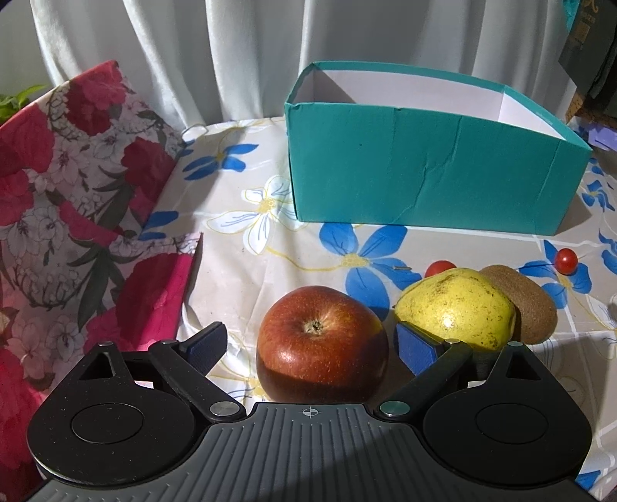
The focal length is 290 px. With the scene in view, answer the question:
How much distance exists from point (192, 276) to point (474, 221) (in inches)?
9.96

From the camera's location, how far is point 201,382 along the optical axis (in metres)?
0.071

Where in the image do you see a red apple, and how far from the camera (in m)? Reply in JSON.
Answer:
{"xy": [322, 342], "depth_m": 0.117}

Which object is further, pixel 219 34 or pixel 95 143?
pixel 219 34

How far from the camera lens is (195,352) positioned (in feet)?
0.332

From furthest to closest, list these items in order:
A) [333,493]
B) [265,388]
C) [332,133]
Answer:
1. [332,133]
2. [265,388]
3. [333,493]

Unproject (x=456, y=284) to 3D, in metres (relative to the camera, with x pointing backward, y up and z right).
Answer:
(-0.138, -0.016, 0.078)

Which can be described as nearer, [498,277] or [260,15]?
[498,277]

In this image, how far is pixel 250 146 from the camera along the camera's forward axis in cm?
38.0

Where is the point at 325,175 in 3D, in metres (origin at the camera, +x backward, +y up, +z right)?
(-0.221, 0.062, 0.013)

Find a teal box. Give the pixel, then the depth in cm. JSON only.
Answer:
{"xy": [424, 170], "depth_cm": 20.5}

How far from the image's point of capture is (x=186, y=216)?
0.278 meters

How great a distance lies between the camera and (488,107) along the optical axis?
32.0cm

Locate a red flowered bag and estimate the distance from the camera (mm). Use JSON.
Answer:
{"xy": [69, 201], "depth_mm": 204}

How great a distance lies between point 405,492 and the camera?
0.117 ft

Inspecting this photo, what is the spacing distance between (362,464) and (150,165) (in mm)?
360

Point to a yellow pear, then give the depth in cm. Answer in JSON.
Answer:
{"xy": [457, 307], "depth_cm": 13.1}

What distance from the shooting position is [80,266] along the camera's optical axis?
0.670 feet

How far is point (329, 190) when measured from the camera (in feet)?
0.759

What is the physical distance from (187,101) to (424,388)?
0.516m

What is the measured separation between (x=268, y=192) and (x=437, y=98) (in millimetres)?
272

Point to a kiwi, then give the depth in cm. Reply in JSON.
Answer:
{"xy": [528, 303], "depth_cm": 14.6}
